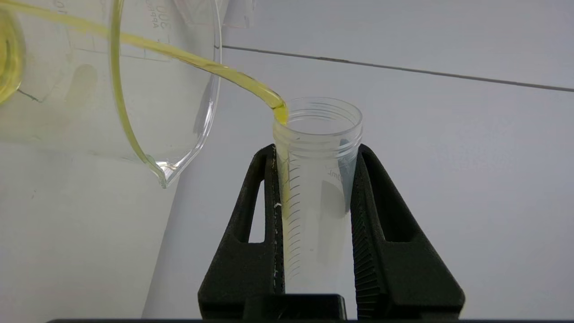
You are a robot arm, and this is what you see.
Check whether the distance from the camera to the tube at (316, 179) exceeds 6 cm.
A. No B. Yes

B

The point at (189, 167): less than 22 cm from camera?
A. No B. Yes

A

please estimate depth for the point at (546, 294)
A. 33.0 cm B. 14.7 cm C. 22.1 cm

A

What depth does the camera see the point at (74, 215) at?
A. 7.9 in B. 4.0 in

A

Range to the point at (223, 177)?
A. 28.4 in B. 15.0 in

B

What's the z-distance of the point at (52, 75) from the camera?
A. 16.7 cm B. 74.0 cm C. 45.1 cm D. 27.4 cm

A

